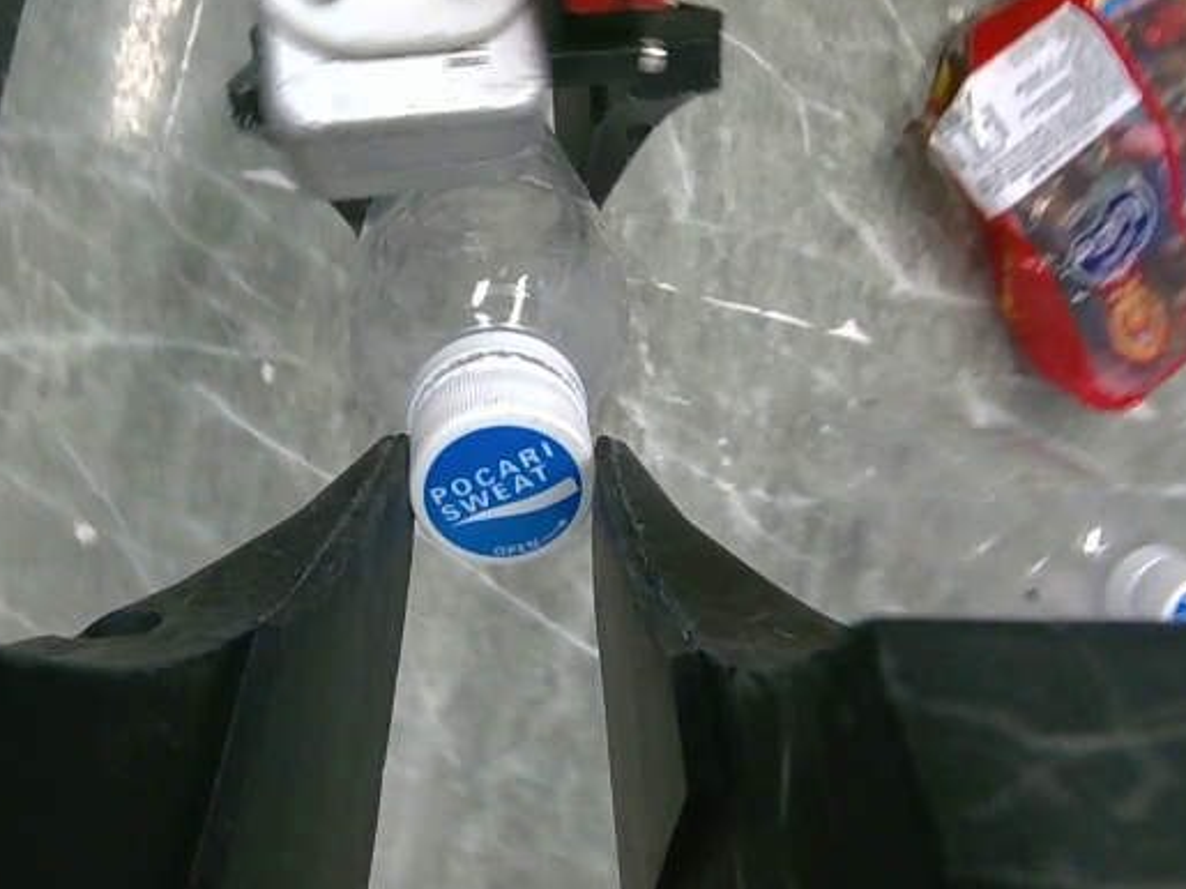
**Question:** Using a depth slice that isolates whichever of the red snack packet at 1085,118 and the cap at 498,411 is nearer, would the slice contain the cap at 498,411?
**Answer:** yes

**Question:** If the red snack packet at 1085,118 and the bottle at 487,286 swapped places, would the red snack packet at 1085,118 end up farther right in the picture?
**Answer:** no

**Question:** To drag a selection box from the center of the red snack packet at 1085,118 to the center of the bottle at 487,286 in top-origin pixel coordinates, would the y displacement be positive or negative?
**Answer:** positive

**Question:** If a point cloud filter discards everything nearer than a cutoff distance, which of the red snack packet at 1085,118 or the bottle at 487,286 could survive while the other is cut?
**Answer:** the red snack packet

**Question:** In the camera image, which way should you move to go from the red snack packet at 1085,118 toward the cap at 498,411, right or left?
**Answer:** left

